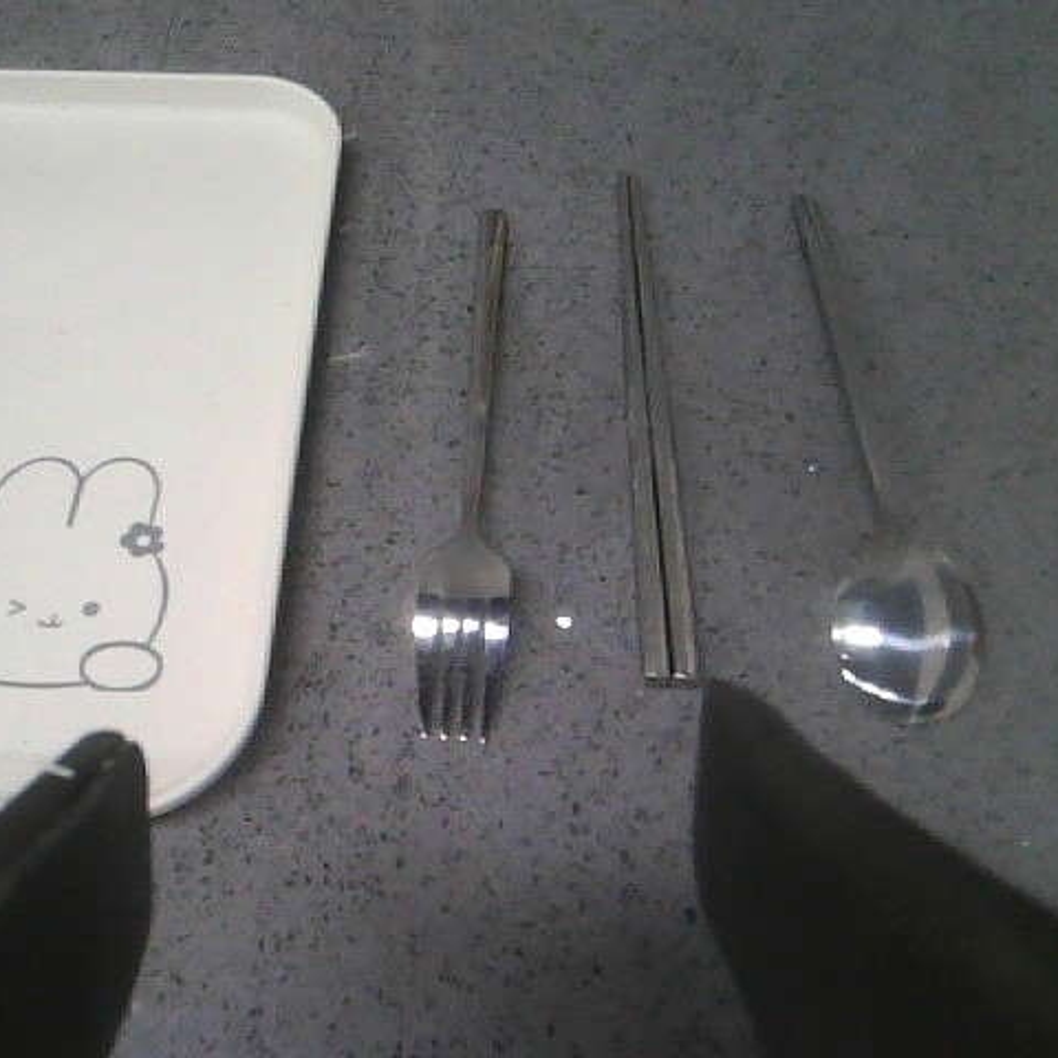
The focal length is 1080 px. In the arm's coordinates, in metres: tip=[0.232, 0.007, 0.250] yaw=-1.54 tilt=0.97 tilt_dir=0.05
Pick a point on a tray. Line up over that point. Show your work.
Tray: pixel (14, 298)
Spot straight below the gripper: (454, 1035)
Offset right in the image ≈ -0.133 m
Offset up in the image ≈ 0.212 m
Image right, in the arm's axes = (cos(yaw), sin(yaw)) = (cos(-1.54), sin(-1.54)) = (0.031, -1.000)
Image up, in the arm's axes = (-sin(yaw), cos(yaw)) = (1.000, 0.031)
Move = offset right · image right + offset up · image up = -0.133 · (0.031, -1.000) + 0.212 · (1.000, 0.031) = (0.208, 0.140) m
Target = tip + move = (0.232, 0.007) + (0.208, 0.140) = (0.440, 0.147) m
Distance to move = √(0.208² + 0.140²) = 0.251 m
Lined up to begin with (within 0.02 m)? 0.251 ≥ 0.02, so no
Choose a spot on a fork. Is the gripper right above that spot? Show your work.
Fork: pixel (461, 627)
Spot straight below the gripper: (454, 1035)
Offset right in the image ≈ 0.005 m
Offset up in the image ≈ 0.092 m
Image right, in the arm's axes = (cos(yaw), sin(yaw)) = (cos(-1.54), sin(-1.54)) = (0.031, -1.000)
Image up, in the arm's axes = (-sin(yaw), cos(yaw)) = (1.000, 0.031)
Move = offset right · image right + offset up · image up = 0.005 · (0.031, -1.000) + 0.092 · (1.000, 0.031) = (0.092, -0.002) m
Target = tip + move = (0.232, 0.007) + (0.092, -0.002) = (0.324, 0.005) m
Distance to move = √(0.092² + (-0.002)²) = 0.092 m
Lined up (within 0.02 m)? 0.092 ≥ 0.02, so no
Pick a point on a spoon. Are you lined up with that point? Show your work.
Spoon: pixel (907, 622)
Spot straight below the gripper: (454, 1035)
Offset right in the image ≈ 0.118 m
Offset up in the image ≈ 0.092 m
Image right, in the arm's axes = (cos(yaw), sin(yaw)) = (cos(-1.54), sin(-1.54)) = (0.031, -1.000)
Image up, in the arm's axes = (-sin(yaw), cos(yaw)) = (1.000, 0.031)
Move = offset right · image right + offset up · image up = 0.118 · (0.031, -1.000) + 0.092 · (1.000, 0.031) = (0.096, -0.115) m
Target = tip + move = (0.232, 0.007) + (0.096, -0.115) = (0.328, -0.108) m
Distance to move = √(0.096² + (-0.115)²) = 0.150 m
Lined up (within 0.02 m)? 0.150 ≥ 0.02, so no
